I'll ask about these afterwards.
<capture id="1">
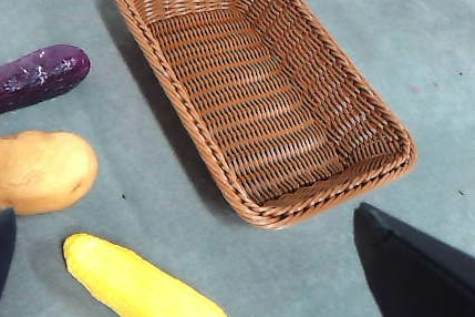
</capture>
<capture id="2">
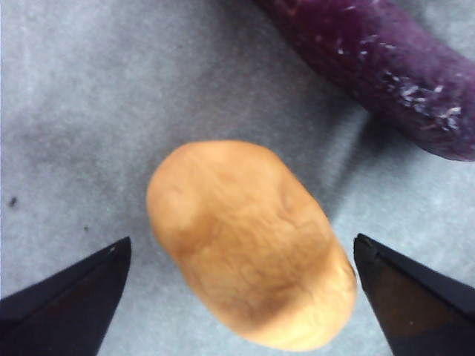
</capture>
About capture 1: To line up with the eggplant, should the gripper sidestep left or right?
left
